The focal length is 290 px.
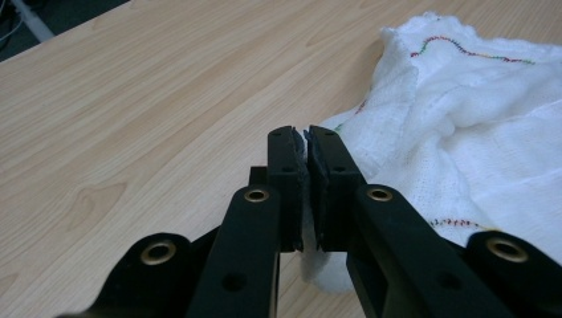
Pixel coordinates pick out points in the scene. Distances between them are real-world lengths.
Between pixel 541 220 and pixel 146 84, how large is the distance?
0.26m

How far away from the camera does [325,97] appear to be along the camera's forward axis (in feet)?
0.68

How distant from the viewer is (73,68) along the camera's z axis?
234 millimetres

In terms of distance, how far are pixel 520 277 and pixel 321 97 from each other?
170 mm

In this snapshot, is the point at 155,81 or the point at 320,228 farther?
the point at 155,81

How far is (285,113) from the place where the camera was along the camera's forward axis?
0.20 metres

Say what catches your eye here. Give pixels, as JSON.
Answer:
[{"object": "cloth", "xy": [464, 133]}]

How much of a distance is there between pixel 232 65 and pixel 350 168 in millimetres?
177

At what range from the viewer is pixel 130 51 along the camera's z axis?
24.4cm

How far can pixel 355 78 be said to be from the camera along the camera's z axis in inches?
8.56

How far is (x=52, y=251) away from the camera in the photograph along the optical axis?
0.15 meters

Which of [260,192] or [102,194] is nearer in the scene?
[260,192]

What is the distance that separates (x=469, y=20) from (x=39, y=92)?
36.4 cm

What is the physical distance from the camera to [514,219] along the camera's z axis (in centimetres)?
14.8

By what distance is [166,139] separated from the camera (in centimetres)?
19.1

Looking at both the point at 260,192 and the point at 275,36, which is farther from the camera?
the point at 275,36

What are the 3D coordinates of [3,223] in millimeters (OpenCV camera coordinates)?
(-157, 36, 162)

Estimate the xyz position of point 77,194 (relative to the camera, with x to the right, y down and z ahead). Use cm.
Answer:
(-12.2, 2.1, 17.1)
